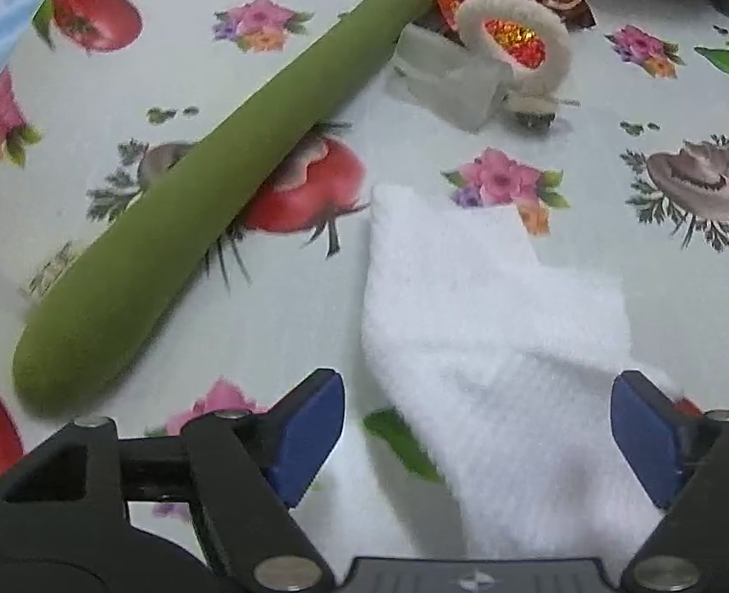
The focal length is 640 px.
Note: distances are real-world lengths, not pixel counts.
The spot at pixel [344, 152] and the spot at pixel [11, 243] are 15.7 cm apart.
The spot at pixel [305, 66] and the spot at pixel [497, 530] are 22.3 cm apart.
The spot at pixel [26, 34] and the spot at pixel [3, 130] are 6.4 cm apart.
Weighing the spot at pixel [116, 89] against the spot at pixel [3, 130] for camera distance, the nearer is the spot at pixel [3, 130].
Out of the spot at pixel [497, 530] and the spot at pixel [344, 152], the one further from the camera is the spot at pixel [344, 152].
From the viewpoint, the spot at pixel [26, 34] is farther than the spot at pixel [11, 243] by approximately 4.4 cm.
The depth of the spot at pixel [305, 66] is 29.2 cm.
